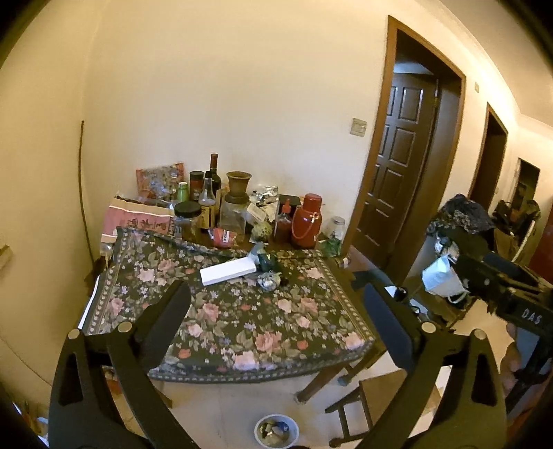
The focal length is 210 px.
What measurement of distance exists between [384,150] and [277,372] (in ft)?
6.421

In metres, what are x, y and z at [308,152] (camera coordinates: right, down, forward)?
(0.151, -0.330, 0.956)

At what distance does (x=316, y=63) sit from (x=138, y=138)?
0.859 m

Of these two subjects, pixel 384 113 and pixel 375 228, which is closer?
pixel 384 113

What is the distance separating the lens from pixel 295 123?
87.7 cm

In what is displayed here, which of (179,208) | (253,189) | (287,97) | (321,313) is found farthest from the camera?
(253,189)

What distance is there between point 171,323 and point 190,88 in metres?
0.921

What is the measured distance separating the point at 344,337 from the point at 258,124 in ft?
2.774

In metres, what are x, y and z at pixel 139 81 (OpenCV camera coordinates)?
(-0.590, -0.607, 0.616)

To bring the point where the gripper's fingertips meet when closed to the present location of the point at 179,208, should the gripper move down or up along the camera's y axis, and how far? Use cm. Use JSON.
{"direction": "up", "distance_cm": 7.7}

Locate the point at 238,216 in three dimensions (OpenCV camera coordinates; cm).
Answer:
(-12.6, -1.9, 70.3)

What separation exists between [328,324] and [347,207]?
2.609ft

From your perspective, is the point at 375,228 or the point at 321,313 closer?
the point at 321,313

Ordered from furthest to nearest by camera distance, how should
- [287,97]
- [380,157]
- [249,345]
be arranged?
[380,157], [287,97], [249,345]

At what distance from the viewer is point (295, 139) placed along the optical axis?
2.995 ft

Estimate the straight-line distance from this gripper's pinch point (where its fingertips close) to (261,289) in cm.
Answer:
45.5

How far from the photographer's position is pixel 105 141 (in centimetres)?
69.1

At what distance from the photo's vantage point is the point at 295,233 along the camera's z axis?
2.455ft

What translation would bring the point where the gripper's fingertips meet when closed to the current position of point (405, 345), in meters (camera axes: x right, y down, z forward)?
(0.053, 0.016, -0.066)

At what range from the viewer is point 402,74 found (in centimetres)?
132.6

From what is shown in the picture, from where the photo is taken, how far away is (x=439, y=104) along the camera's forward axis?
1.107 meters

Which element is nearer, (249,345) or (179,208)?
(249,345)

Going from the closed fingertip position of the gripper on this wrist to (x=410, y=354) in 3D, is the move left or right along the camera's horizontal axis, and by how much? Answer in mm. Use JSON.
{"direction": "right", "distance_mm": 53}

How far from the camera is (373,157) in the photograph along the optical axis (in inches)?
40.15

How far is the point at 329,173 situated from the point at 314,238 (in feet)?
1.432

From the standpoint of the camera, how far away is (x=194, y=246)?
0.612 m

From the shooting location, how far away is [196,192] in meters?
0.778
